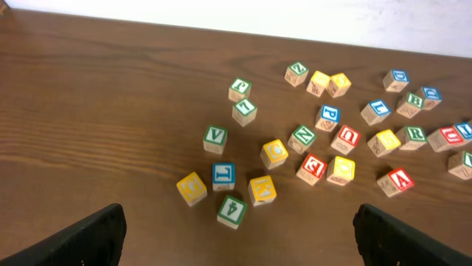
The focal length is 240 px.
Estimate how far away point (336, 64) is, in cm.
50.8
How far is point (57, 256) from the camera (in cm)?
6.2
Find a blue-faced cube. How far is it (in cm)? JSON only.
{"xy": [328, 115], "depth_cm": 39.8}
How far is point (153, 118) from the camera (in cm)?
40.6
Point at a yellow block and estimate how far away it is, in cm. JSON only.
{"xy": [274, 148], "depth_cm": 35.8}
